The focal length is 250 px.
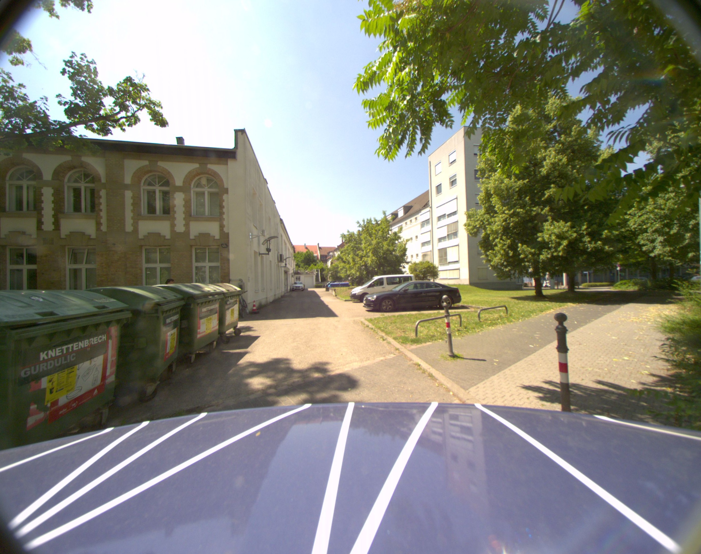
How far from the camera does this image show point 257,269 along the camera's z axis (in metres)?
14.4

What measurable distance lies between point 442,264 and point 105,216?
33.9m

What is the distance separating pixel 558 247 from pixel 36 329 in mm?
16703

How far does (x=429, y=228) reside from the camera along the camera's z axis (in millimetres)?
37527

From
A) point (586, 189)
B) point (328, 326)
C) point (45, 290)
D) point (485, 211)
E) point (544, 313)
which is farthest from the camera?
point (485, 211)

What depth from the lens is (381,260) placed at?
2547 centimetres

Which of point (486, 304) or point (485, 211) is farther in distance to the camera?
point (485, 211)

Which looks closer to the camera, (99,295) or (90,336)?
(90,336)

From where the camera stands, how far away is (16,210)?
35.4 feet

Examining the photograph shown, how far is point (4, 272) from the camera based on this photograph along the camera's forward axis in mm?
10287

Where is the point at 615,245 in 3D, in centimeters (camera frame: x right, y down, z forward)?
(1304, -169, 1217)

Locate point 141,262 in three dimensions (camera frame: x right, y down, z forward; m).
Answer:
(-9.65, -0.80, 11.27)

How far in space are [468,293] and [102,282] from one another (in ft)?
81.0

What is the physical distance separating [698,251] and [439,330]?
1233 cm

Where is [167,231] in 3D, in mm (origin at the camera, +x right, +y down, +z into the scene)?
(-8473, -2210, 11280)

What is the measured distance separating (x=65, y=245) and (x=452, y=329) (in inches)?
621

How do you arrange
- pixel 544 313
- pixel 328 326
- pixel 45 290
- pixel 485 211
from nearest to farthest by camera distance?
pixel 328 326 → pixel 544 313 → pixel 45 290 → pixel 485 211

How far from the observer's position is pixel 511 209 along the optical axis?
556 inches

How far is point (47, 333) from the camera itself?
2.01 m

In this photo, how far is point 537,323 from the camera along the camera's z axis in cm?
805

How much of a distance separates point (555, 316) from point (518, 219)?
6.67 m

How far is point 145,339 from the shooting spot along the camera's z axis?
3.02 m

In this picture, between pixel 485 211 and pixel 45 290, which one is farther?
pixel 485 211
